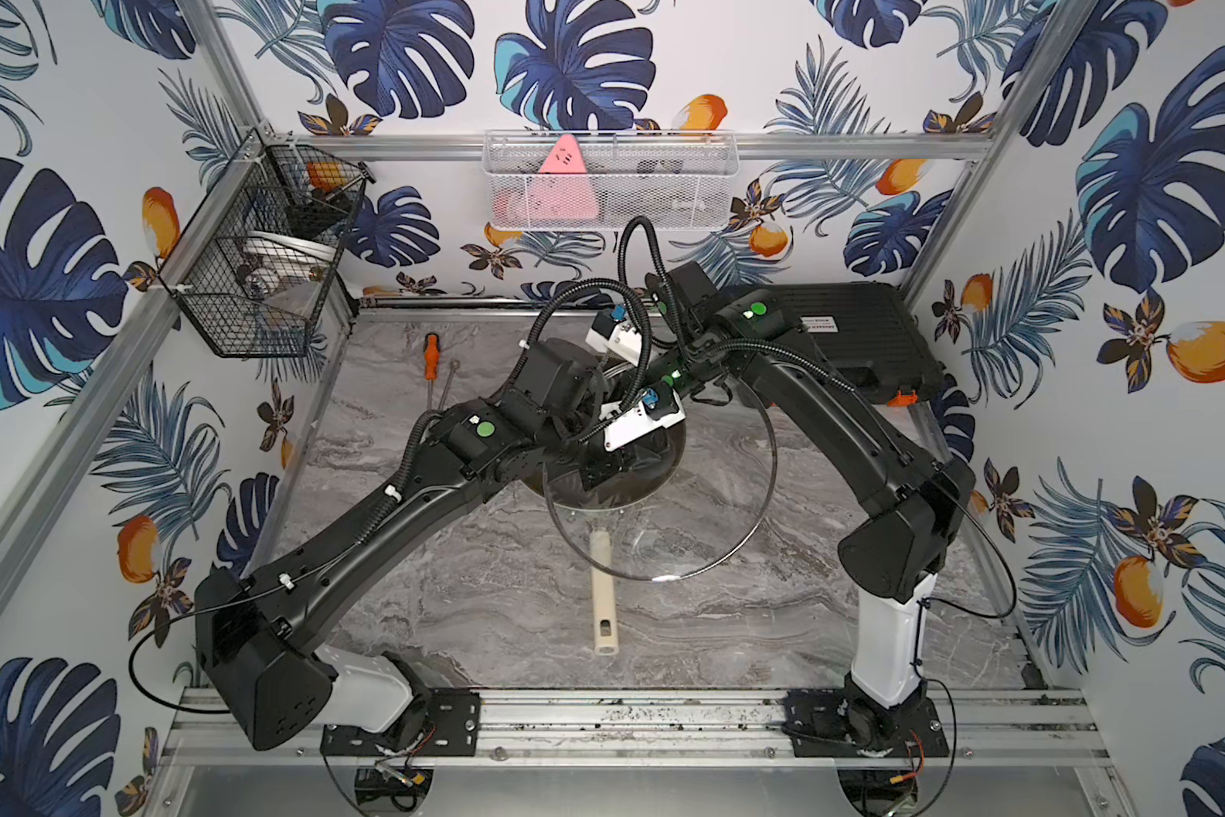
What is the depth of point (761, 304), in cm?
57.5
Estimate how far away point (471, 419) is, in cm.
51.9
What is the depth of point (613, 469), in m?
0.619
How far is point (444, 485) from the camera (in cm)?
47.8
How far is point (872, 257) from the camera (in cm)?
116.5
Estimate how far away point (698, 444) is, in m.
1.041
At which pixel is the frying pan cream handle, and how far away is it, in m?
(600, 545), 0.833 m
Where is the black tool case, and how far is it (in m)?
(868, 323), 1.134 m
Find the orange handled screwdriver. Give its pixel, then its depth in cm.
(432, 354), 115.0 cm
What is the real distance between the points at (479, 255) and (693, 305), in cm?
65.9
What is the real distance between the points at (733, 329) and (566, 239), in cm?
63.8
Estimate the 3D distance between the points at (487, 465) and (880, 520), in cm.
33.6
